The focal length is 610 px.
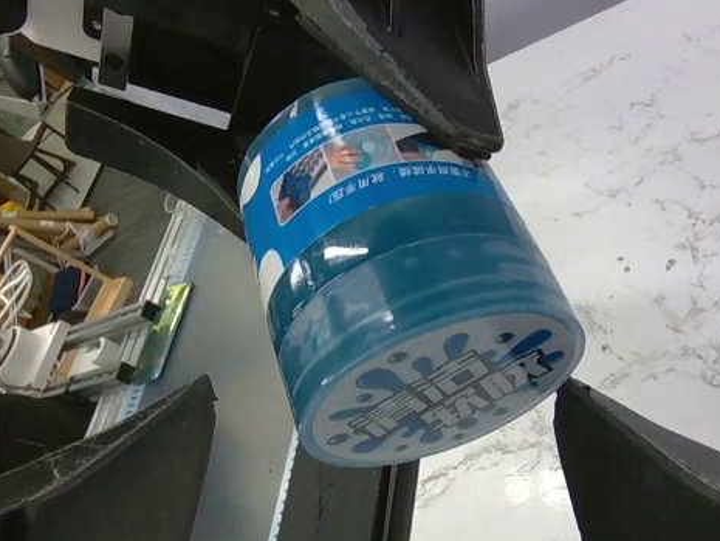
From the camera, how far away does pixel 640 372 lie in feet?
1.416

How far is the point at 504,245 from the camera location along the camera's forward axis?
11.7cm

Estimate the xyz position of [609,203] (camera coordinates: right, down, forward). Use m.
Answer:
(0.221, -0.059, 0.530)

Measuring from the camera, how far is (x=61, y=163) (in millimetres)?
4684

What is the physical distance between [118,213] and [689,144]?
12.768 feet

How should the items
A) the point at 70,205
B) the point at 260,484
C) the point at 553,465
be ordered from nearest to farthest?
the point at 553,465, the point at 260,484, the point at 70,205

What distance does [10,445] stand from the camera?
0.961m

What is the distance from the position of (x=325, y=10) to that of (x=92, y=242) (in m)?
4.028

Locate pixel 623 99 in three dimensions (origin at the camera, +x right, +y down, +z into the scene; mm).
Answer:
(255, -164, 583)

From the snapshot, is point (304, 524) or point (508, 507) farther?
point (304, 524)

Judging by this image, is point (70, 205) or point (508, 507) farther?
point (70, 205)

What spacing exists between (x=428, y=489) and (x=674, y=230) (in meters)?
0.292

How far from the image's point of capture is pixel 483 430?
14.5 centimetres

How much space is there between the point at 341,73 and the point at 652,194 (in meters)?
0.394

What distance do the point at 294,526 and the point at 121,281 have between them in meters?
2.783

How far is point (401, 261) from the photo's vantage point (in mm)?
111

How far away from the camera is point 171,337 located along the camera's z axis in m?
0.902

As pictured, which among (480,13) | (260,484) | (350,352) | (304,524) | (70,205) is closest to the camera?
(350,352)

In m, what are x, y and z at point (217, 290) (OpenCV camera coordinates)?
(-0.209, 0.031, 0.902)

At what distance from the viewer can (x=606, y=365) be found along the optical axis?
0.452m

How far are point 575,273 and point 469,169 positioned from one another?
41.8 cm

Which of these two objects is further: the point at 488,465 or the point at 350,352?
the point at 488,465

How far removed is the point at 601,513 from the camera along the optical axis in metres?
0.113
